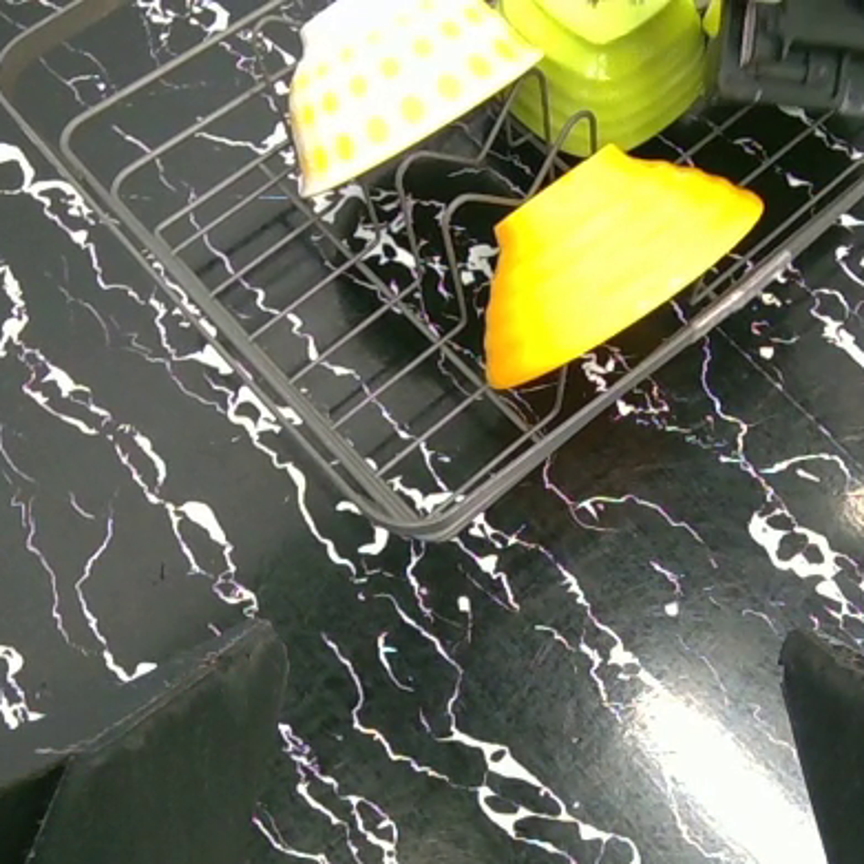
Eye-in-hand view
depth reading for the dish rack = 0.42 m
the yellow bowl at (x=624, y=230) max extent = 0.10 m
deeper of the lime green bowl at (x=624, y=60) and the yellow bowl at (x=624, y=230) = the lime green bowl
